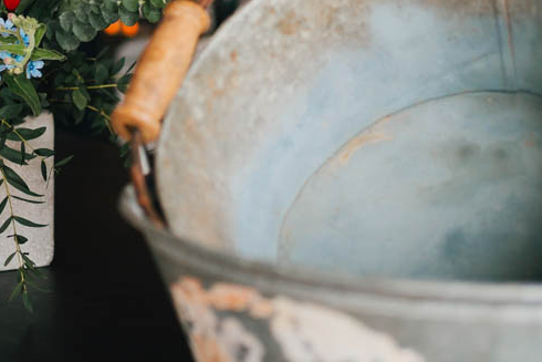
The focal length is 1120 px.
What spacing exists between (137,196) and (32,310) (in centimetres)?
41

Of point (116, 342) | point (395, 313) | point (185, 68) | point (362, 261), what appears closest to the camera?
point (395, 313)

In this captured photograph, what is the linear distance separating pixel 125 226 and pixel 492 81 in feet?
1.89

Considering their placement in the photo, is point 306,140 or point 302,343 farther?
point 306,140

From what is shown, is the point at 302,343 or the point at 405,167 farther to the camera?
the point at 405,167

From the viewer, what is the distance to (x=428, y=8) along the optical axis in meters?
0.73

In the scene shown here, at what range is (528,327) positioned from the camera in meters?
0.48

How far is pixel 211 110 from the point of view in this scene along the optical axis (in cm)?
66

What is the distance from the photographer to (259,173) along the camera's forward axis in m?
0.70

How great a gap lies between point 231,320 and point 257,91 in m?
0.20

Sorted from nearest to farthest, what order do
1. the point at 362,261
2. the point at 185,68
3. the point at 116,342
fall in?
1. the point at 185,68
2. the point at 362,261
3. the point at 116,342

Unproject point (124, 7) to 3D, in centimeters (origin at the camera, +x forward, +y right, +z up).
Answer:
(97, -13, 15)

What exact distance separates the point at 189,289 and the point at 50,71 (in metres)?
0.57

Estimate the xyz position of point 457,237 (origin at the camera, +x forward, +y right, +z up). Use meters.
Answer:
(0.76, 0.12, -0.04)

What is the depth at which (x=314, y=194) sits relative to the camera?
0.75 m

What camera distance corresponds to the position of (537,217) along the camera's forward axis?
29.5 inches

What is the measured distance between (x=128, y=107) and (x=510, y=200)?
288 millimetres

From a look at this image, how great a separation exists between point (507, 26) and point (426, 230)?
0.15m

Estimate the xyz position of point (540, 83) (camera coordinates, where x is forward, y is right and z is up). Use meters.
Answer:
(0.74, 0.17, 0.06)

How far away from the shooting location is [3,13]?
0.97 meters

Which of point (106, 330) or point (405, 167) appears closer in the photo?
point (405, 167)

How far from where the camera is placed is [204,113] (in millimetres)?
658

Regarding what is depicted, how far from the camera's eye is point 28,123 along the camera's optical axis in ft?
3.41
